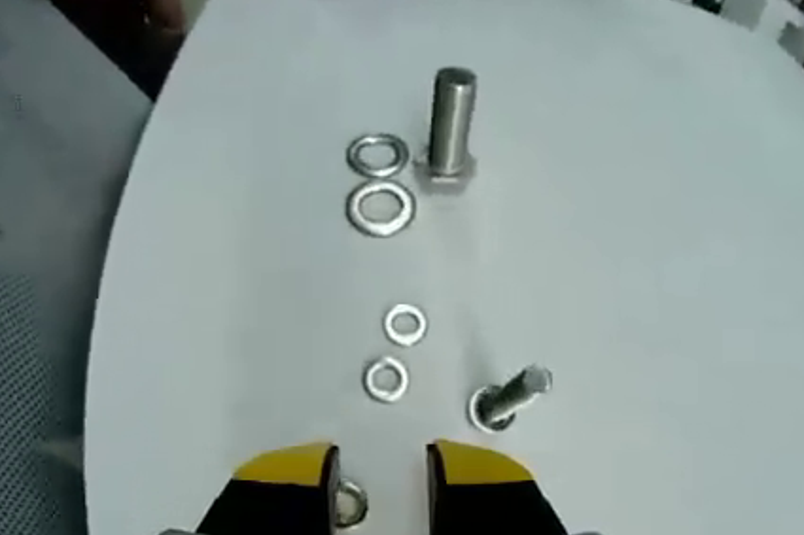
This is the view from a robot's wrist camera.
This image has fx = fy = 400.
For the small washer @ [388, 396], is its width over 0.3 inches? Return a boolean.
true
